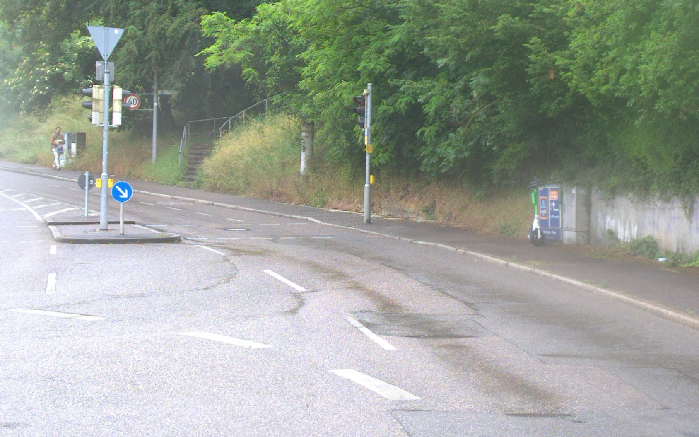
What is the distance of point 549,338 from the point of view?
1398cm

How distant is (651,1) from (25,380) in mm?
11986

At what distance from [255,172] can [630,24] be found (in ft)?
82.0

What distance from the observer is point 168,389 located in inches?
420

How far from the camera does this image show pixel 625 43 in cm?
2063

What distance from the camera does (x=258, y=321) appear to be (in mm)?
15283

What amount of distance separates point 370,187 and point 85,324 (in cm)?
2414

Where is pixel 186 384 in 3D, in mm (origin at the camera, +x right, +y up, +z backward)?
(-1236, -1250, -10761)

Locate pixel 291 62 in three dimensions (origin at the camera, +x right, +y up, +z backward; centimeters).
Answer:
(-165, 440, -4032)

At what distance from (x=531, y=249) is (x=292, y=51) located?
54.6 feet

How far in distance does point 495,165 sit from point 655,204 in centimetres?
863

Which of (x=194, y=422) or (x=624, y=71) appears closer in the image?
(x=194, y=422)

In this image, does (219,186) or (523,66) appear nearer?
(523,66)

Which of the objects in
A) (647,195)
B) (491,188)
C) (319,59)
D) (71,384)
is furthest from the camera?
(319,59)

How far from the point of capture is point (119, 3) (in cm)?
5228

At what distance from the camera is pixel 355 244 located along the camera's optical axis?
28611 mm

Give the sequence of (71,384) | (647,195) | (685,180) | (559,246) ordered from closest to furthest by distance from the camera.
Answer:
(71,384) < (685,180) < (647,195) < (559,246)

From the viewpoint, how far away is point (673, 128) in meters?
22.6

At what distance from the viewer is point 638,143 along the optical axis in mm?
24154

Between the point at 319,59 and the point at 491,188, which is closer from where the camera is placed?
the point at 491,188

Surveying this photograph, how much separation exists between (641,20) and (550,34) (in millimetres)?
5141

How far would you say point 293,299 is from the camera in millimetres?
17837

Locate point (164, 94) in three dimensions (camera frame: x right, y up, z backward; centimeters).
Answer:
(-712, 475, -5464)
